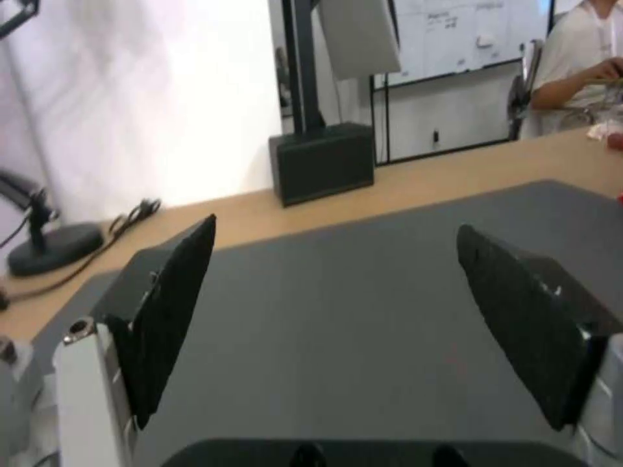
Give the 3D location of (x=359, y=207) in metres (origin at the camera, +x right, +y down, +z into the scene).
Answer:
(0.086, -0.033, 0.581)

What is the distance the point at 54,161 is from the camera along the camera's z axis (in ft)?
2.314

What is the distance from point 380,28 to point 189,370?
170.3cm

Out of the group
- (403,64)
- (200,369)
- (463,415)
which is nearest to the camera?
(463,415)

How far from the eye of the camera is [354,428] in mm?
232

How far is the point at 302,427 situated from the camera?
239 mm

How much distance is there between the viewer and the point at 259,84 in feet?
2.368

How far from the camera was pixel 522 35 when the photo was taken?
2.964 metres

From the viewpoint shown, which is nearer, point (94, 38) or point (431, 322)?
point (431, 322)

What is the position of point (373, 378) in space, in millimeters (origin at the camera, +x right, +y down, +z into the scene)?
(51, 92, 265)

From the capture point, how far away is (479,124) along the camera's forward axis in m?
3.238

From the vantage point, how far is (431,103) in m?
3.133

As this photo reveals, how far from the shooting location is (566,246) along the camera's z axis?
14.68 inches

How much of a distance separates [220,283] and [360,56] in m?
1.700

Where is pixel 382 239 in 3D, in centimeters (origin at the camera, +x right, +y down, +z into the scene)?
(10.3, 0.7, 46.3)

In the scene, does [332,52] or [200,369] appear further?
[332,52]

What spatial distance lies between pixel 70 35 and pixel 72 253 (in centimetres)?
35.9

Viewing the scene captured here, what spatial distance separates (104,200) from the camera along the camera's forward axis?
738mm

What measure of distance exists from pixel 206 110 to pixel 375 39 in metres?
1.299

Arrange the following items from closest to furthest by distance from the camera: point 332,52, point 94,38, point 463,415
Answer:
1. point 463,415
2. point 94,38
3. point 332,52

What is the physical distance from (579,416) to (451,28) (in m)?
3.314

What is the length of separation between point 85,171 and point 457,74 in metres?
3.077

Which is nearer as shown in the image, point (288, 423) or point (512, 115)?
point (288, 423)
